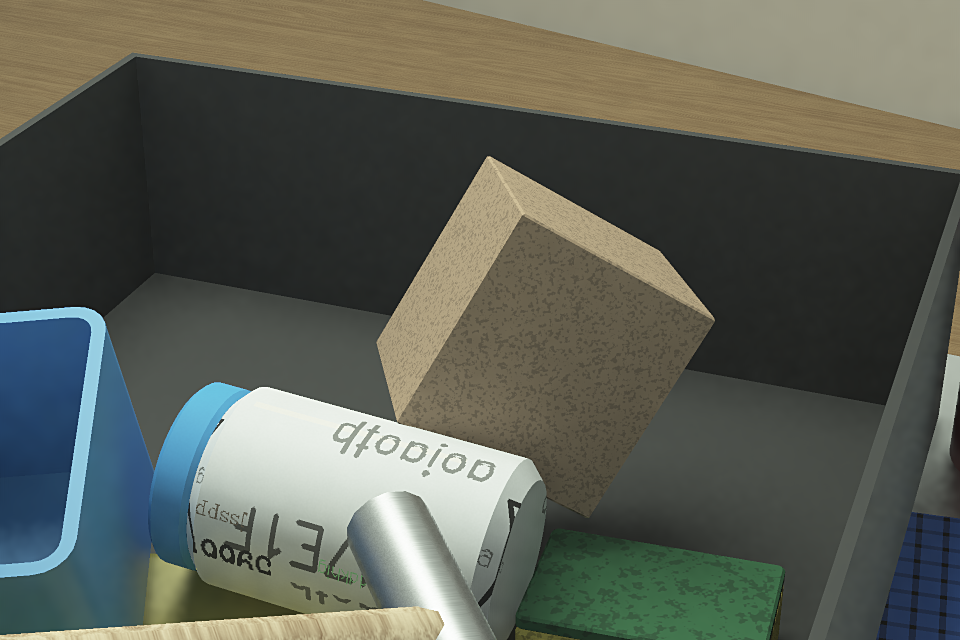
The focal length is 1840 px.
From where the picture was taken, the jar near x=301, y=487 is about 61.9 centimetres away.
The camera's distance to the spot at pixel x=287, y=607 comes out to 64.4 centimetres.
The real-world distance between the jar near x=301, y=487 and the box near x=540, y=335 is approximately 9.9 centimetres.
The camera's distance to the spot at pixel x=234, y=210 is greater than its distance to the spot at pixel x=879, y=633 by 21.6 centimetres.
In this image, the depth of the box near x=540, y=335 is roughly 64.3 centimetres.
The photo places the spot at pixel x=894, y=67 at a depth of 317.7 centimetres.
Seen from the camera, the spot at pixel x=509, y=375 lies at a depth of 64.6 centimetres.
